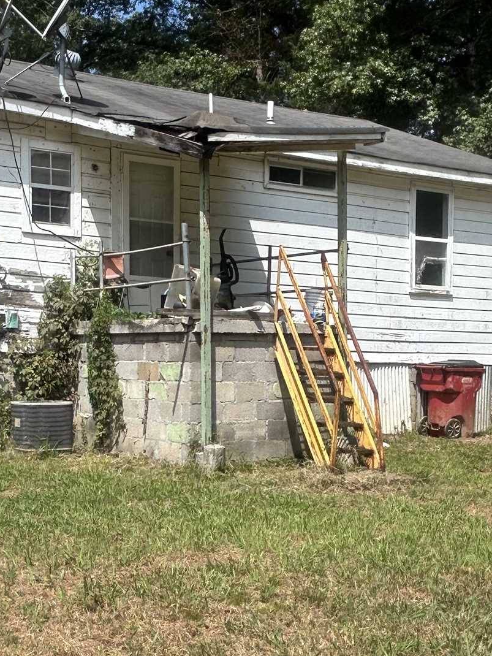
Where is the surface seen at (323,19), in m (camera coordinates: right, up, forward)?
(1.52, 6.23, 20.88)

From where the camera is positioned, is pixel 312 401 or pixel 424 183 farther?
pixel 424 183

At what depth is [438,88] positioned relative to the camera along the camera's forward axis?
2132 centimetres

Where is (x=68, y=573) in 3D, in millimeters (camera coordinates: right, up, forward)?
(-971, -1343, 5151)

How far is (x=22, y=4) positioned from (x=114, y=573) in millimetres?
24923

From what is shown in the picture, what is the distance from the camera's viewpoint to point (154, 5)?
30.2 metres

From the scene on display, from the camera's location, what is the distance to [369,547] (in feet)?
19.0

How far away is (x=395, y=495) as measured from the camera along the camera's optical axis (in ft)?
26.2

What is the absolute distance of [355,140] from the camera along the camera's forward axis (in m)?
10.2

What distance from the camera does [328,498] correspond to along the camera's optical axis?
301 inches

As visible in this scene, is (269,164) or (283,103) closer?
(269,164)

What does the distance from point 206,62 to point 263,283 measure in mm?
14369

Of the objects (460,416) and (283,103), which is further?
(283,103)

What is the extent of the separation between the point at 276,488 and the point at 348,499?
0.72m

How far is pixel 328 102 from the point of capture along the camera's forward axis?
70.0ft

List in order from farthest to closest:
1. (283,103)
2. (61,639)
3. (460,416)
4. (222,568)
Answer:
1. (283,103)
2. (460,416)
3. (222,568)
4. (61,639)

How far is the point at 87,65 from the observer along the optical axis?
1184 inches

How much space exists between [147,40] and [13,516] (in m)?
25.2

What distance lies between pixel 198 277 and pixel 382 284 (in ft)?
14.2

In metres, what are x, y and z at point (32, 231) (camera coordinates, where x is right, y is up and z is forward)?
(-2.51, 1.12, 11.37)

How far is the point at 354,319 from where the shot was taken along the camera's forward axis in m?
13.8

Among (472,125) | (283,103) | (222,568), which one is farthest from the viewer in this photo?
(283,103)

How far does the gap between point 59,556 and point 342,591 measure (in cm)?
169
